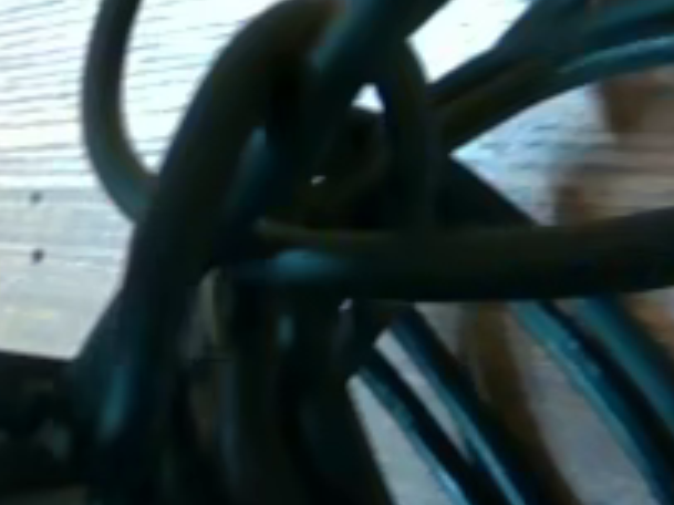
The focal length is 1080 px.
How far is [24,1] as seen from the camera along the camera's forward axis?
0.249m

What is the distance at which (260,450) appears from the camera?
106 mm

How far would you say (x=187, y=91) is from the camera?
216 millimetres

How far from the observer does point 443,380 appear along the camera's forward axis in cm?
17.9

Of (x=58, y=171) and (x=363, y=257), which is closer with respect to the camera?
(x=363, y=257)

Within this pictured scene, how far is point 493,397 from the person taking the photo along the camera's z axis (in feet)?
0.591

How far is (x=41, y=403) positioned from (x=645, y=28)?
9.3 centimetres

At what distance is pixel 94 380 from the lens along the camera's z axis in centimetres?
10.8

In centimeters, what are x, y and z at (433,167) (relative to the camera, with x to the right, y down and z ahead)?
(1.0, -0.9, 12.5)

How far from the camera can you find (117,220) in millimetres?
234

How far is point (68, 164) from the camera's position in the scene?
24.4 centimetres

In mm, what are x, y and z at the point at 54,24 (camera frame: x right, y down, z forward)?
(-64, -53, 242)

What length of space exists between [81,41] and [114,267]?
51 mm

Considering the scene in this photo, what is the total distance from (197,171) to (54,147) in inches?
6.05

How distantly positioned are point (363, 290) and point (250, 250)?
0.45 inches

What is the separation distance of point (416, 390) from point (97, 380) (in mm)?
87

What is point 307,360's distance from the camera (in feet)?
0.366

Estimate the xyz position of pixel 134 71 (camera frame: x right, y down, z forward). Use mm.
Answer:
(-43, -39, 226)

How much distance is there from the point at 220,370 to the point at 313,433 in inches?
0.44

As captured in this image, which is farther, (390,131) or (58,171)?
(58,171)
